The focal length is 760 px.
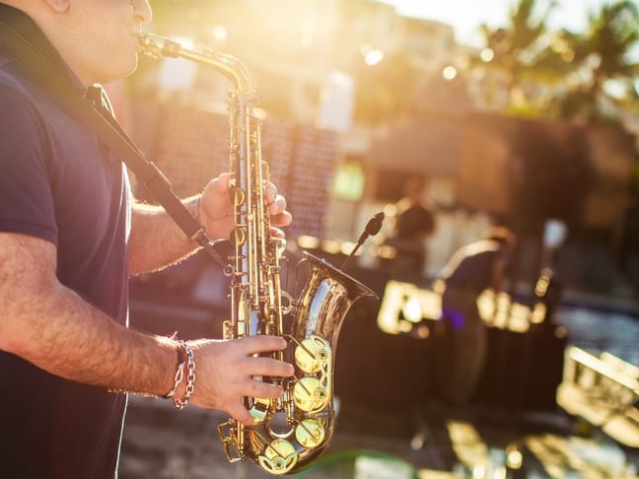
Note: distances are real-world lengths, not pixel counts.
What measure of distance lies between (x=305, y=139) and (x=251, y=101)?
6816mm

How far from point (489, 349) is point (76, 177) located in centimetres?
686

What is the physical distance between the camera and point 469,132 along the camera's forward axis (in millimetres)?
9151

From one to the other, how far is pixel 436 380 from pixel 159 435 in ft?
10.9

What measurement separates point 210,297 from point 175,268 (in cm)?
75

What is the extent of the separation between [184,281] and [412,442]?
13.2 feet

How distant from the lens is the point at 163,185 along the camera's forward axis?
1.98 meters

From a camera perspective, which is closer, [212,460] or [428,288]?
[212,460]

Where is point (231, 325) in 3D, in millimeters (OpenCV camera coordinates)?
(-250, 244, 2149)

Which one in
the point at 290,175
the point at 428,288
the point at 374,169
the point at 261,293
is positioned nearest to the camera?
the point at 261,293

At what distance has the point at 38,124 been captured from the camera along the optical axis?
1.49 metres

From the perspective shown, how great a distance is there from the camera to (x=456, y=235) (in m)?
28.0

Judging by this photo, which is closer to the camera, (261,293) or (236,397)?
(236,397)

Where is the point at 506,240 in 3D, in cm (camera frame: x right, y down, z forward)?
(189, 2, 762)

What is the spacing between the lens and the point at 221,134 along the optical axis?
9.02m

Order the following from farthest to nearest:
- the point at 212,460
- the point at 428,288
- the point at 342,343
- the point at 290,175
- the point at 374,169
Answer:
the point at 374,169 > the point at 428,288 > the point at 290,175 > the point at 342,343 > the point at 212,460

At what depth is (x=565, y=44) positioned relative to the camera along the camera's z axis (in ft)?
114

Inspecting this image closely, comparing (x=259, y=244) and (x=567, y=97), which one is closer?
(x=259, y=244)

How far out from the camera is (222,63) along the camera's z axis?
243 centimetres

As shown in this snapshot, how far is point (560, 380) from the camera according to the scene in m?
8.04

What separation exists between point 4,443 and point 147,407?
189 inches

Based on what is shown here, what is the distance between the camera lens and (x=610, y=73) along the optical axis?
3385 cm

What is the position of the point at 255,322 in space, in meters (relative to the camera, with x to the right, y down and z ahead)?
(-0.18, 0.23, 2.11)
